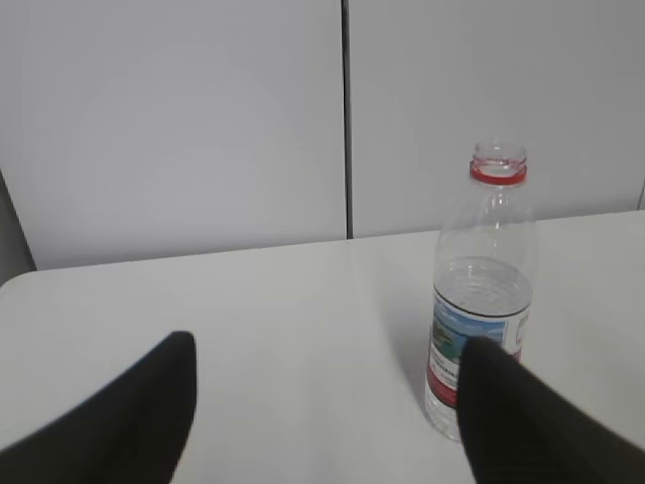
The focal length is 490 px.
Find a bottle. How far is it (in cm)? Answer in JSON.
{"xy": [483, 304], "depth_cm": 30.1}
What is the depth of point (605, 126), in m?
0.599
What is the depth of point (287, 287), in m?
0.528
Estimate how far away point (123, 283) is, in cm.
54.5
